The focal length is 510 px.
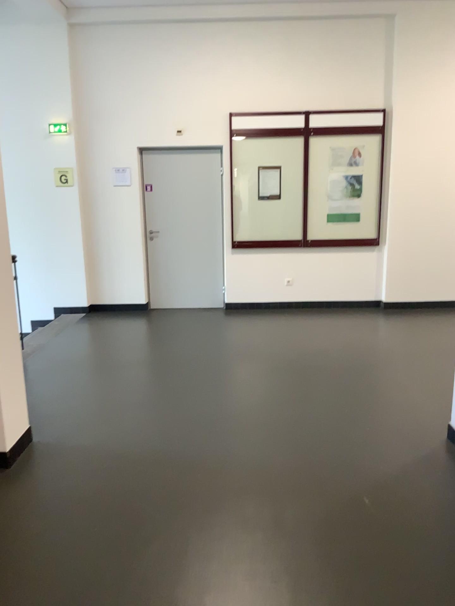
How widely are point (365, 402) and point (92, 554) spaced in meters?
2.14

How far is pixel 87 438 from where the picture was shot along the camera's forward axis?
121 inches

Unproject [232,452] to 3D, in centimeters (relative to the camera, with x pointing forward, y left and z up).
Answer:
(288, -2, -86)

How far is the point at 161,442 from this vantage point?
3.00m

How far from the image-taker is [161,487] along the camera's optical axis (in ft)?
8.34

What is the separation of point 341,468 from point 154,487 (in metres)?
0.99

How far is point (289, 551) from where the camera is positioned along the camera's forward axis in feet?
6.80

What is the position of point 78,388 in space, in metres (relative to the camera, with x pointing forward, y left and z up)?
(3.84, 1.14, -0.66)

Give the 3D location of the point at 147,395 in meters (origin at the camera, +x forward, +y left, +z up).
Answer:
(3.71, 0.60, -0.69)

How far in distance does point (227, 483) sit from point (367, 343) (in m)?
2.73

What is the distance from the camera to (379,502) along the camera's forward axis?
2400 millimetres

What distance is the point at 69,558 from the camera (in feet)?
6.75

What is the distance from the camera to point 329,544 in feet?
6.93

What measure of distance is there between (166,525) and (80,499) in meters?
0.49

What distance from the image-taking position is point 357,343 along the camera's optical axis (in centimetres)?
489

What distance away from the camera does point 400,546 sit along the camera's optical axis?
6.89ft
